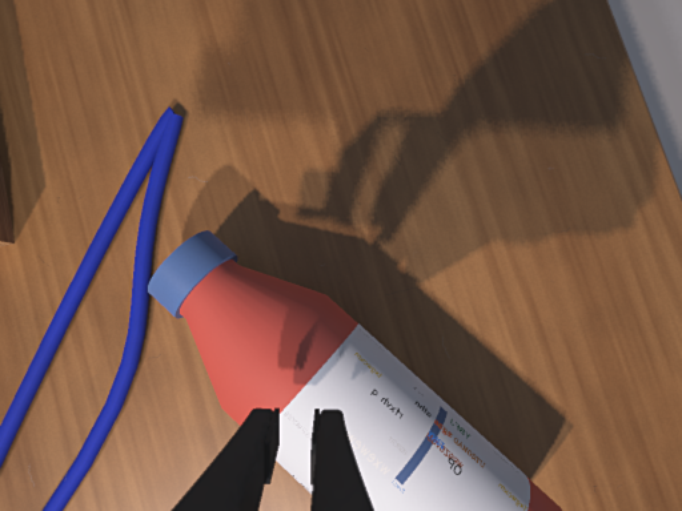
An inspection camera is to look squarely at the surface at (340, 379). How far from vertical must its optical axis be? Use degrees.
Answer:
24
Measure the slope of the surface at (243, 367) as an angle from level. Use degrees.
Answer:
28
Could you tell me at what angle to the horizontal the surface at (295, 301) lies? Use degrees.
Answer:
54
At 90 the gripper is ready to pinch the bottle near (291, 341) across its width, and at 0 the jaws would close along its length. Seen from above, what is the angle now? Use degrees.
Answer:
41
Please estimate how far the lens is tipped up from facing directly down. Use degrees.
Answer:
6
